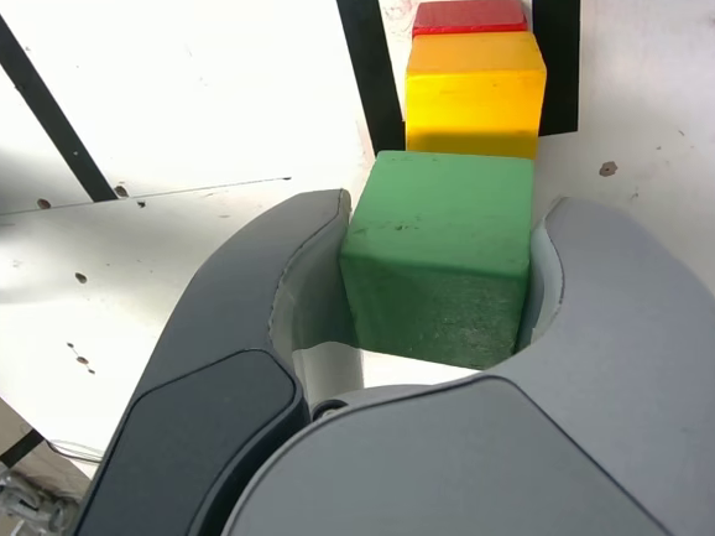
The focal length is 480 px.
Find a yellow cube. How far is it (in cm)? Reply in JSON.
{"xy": [474, 90], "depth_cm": 14.2}
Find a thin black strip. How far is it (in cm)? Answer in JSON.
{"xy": [37, 97], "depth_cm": 26.7}
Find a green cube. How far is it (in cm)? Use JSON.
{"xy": [436, 244], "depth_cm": 10.1}
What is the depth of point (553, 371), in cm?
6.3
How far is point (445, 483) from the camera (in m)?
0.052
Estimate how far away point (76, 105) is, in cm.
26.7
